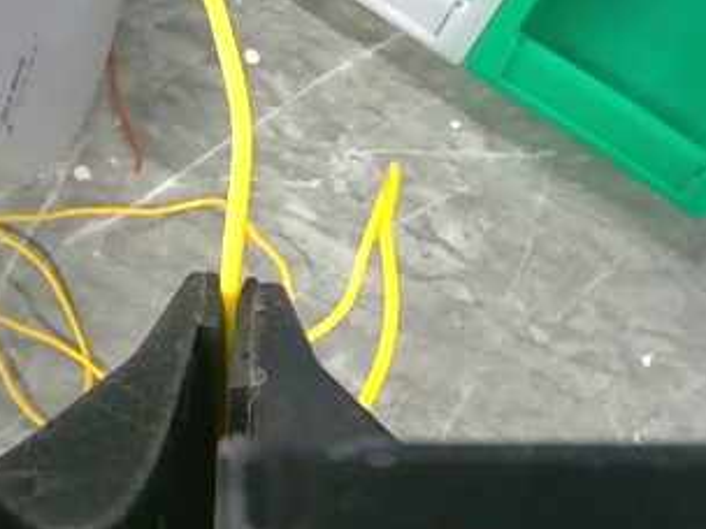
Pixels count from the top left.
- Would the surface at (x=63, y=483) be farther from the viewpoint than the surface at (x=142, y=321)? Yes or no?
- no
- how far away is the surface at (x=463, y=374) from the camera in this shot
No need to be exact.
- about 46 centimeters
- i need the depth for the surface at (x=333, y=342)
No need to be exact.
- about 45 centimeters
